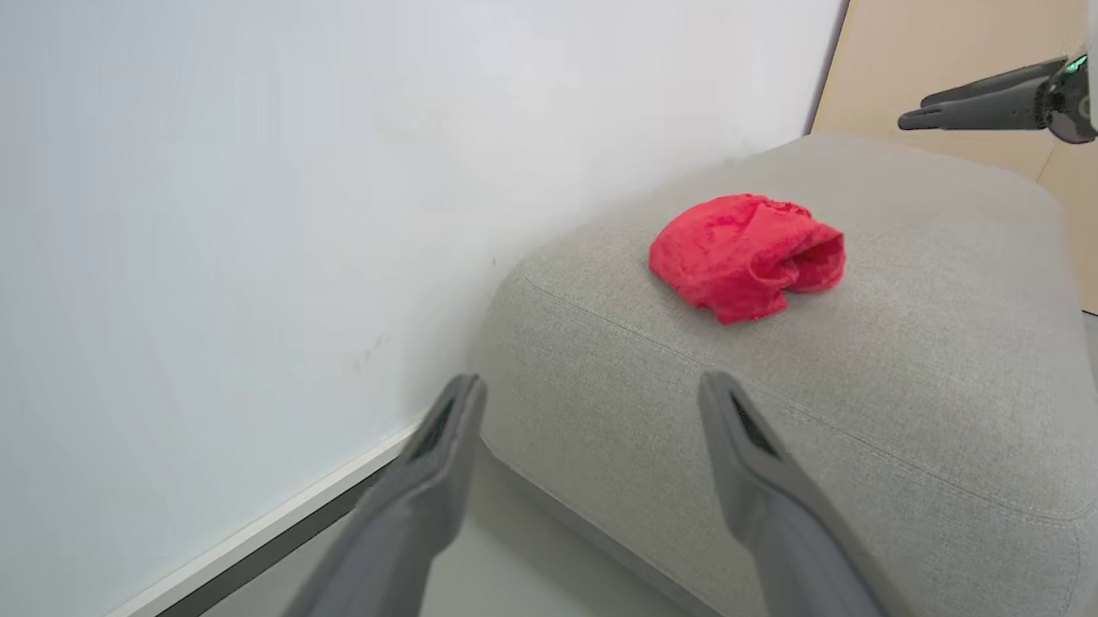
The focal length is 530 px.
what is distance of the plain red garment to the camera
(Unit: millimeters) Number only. 417
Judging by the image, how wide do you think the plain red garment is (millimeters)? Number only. 135
